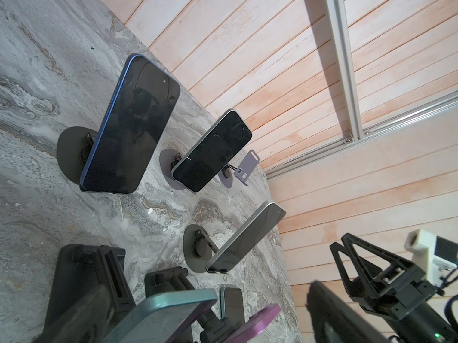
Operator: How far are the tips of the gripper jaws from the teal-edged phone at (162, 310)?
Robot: 41 mm
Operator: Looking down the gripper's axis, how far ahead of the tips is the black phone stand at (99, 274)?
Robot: 69 mm
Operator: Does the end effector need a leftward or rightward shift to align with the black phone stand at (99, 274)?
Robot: left
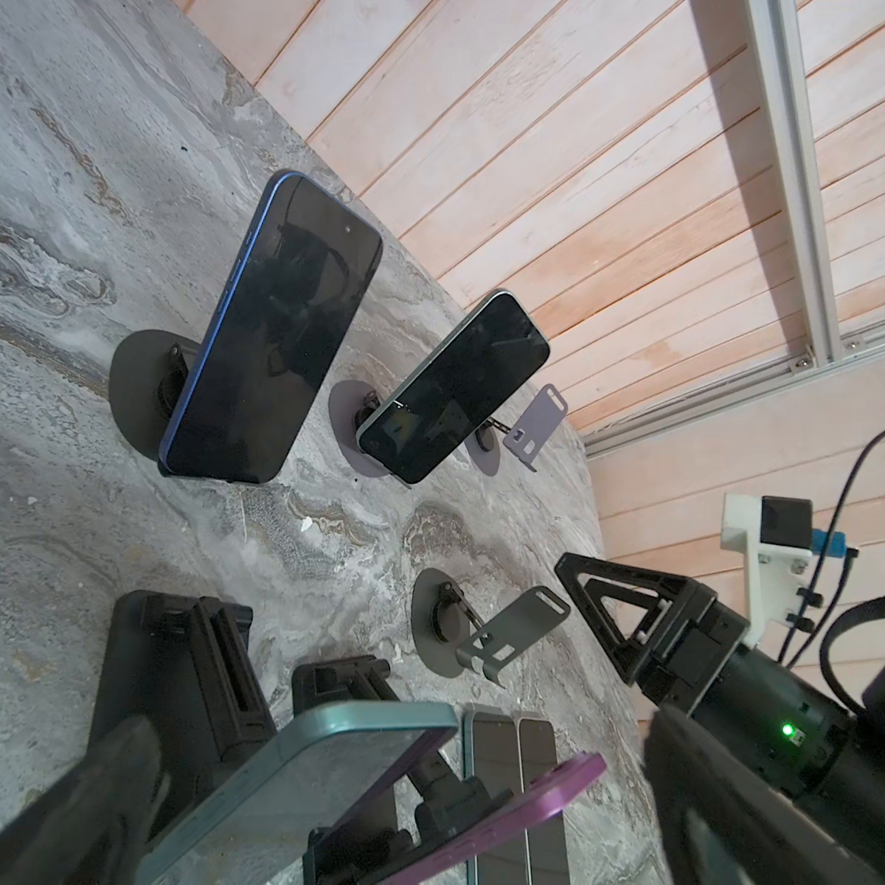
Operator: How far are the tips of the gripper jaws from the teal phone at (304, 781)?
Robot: 70 mm
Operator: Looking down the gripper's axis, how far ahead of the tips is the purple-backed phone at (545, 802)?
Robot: 53 mm
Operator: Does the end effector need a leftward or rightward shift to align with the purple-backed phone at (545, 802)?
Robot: right
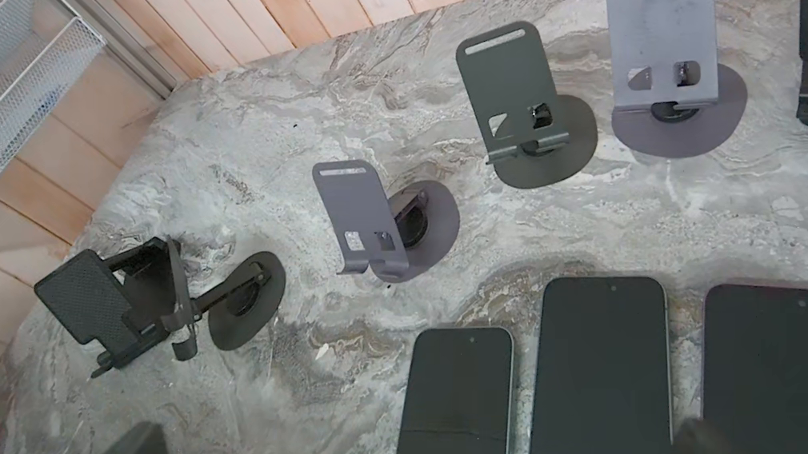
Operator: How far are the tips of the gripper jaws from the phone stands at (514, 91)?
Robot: 291 mm
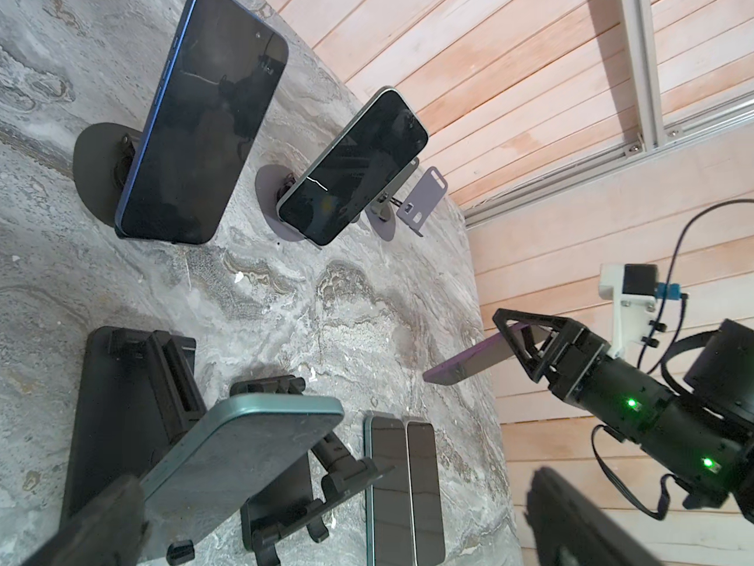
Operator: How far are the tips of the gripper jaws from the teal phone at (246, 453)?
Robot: 83 mm
